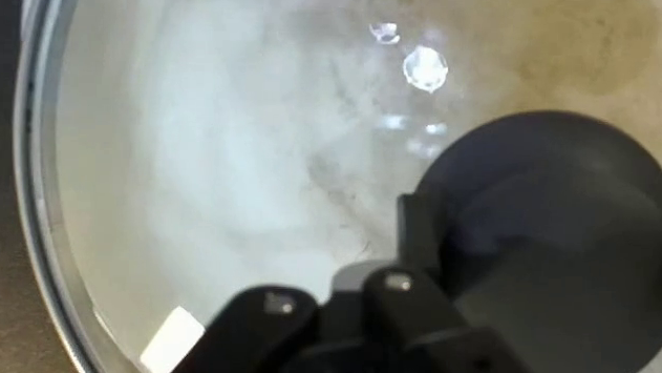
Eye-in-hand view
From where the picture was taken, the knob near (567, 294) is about 15.1 cm away.
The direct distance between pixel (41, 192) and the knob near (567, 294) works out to 13.8 cm.
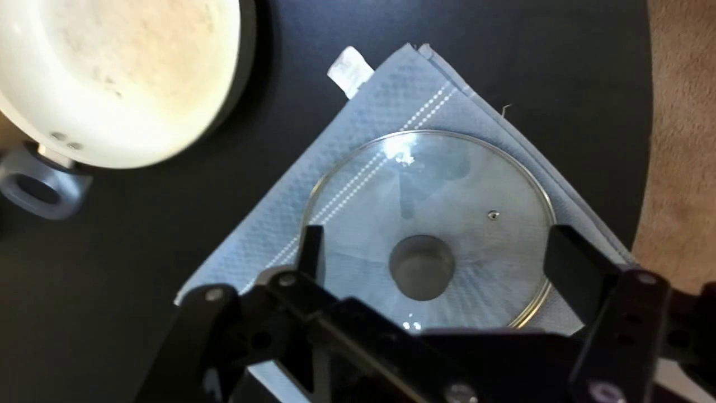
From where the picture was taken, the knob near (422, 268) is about 40.4 cm away.
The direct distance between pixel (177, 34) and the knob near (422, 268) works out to 32.5 cm.
